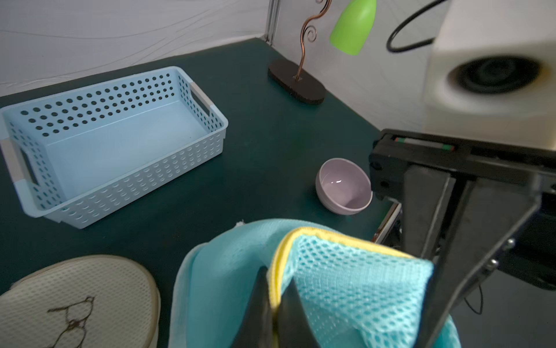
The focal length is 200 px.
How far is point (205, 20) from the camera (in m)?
0.618
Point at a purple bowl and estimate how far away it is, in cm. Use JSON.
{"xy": [342, 183], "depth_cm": 43.8}
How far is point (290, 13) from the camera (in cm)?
69.5
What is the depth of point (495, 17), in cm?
5.9
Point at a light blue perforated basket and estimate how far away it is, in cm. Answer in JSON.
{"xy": [95, 144], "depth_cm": 39.1}
